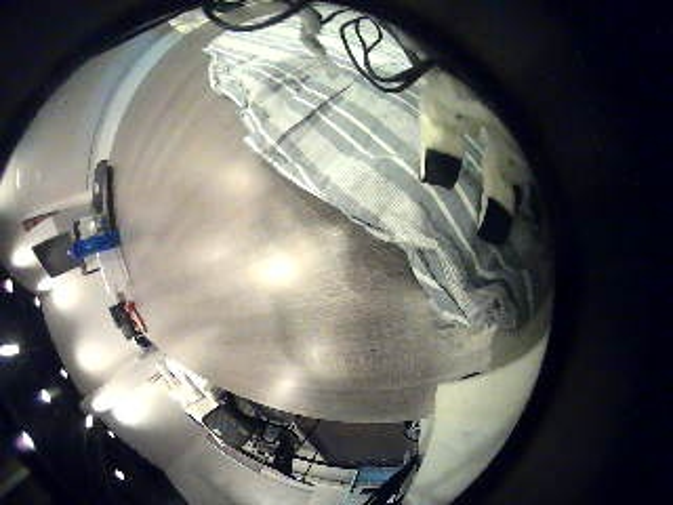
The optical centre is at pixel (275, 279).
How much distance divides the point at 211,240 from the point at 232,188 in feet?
0.24

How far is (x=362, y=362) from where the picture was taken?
5.68 inches

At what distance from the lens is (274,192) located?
0.430 feet

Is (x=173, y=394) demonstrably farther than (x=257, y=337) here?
Yes

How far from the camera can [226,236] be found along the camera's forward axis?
6.96 inches

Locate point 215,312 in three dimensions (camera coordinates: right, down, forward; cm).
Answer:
(-9.3, 5.2, 24.0)

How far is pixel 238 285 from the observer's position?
0.19m

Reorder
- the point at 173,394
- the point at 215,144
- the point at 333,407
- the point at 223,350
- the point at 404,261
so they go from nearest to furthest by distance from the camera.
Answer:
the point at 404,261, the point at 215,144, the point at 333,407, the point at 223,350, the point at 173,394

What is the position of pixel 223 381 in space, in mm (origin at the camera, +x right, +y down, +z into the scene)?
(-124, 255, 341)

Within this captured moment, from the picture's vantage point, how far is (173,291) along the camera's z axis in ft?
0.98

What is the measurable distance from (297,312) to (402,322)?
0.339 feet

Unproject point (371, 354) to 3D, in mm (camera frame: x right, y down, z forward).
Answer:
(101, 77, 137)

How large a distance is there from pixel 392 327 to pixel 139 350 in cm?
495.6

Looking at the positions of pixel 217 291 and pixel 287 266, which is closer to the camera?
pixel 287 266

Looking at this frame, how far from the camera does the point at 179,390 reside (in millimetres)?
1960

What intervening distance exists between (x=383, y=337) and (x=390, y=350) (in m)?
0.02

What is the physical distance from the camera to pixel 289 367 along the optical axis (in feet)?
0.66

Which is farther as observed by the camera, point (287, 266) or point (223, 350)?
point (223, 350)

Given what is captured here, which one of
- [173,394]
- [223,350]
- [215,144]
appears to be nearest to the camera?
[215,144]

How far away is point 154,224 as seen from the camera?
26.0 cm

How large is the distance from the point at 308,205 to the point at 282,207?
23mm

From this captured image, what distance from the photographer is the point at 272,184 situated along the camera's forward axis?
0.424 ft

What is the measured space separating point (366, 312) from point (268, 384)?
0.704 feet
